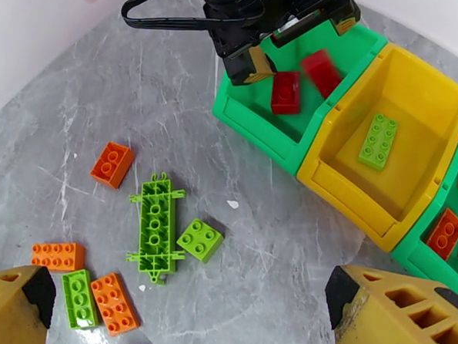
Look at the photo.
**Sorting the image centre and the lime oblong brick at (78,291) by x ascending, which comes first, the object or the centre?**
The object

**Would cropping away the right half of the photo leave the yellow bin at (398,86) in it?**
No

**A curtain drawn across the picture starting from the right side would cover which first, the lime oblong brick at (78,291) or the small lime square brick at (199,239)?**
The small lime square brick

